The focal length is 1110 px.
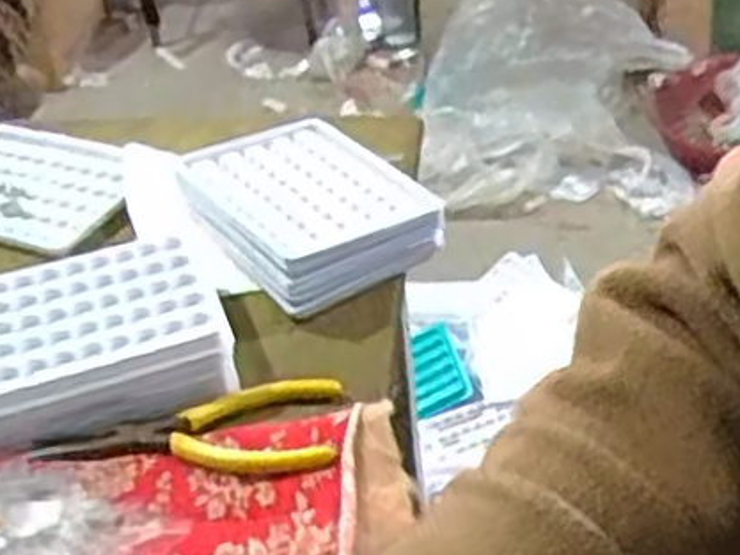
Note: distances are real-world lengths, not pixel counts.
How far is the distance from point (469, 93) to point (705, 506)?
173.8 centimetres

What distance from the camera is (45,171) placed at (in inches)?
26.32

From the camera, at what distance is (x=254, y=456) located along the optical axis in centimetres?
46.1

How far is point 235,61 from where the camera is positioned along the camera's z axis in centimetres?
245.2

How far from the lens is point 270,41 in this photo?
8.107 ft

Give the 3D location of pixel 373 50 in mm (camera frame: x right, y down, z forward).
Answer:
(10, -496, 2417)

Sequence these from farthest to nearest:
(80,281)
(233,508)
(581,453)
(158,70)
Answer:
(158,70), (80,281), (233,508), (581,453)

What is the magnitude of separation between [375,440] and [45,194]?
0.288m

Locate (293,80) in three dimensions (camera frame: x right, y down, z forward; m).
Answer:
(-0.158, -0.417, 2.368)

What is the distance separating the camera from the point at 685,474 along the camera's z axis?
30.1 cm

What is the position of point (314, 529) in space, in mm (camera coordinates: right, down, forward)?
(-20, 95, 428)

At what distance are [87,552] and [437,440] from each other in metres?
0.572

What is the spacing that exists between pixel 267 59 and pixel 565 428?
2209mm

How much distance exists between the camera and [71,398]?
0.487 m

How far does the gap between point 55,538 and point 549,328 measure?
698 millimetres

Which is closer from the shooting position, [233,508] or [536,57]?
[233,508]

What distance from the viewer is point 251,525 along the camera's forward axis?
440mm

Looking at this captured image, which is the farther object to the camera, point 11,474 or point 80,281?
point 80,281

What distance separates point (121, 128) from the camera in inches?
28.09

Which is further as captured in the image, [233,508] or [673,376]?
[233,508]

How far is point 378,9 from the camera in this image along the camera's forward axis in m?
2.491

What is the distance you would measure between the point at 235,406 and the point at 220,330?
0.113 ft

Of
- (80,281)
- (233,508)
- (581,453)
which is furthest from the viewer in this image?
(80,281)
